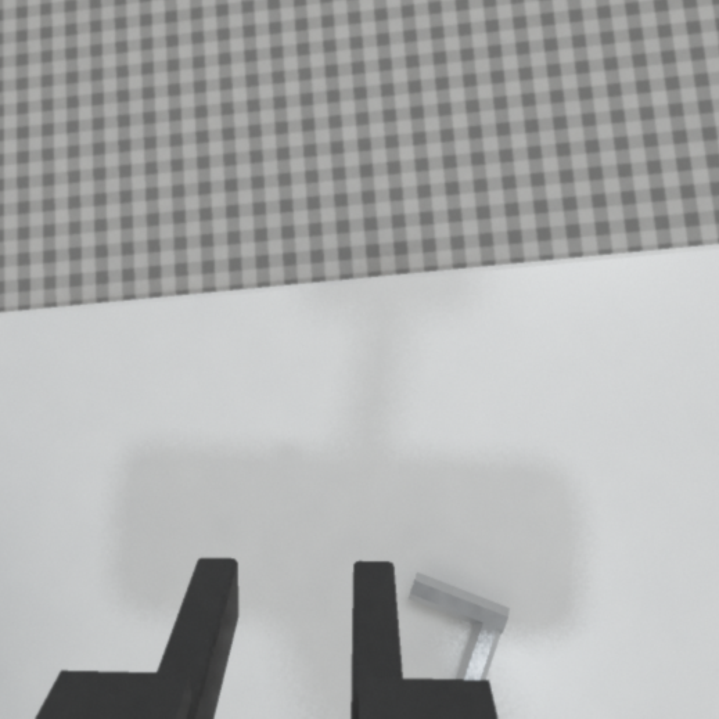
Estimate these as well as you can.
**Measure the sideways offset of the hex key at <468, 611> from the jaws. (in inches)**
1.7 in right

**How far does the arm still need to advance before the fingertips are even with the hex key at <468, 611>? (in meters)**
0.077 m

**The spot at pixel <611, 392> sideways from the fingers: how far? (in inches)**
3.5 in right

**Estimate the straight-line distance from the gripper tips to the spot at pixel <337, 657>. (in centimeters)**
11.0 cm

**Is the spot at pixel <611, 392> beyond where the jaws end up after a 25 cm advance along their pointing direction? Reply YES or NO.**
NO

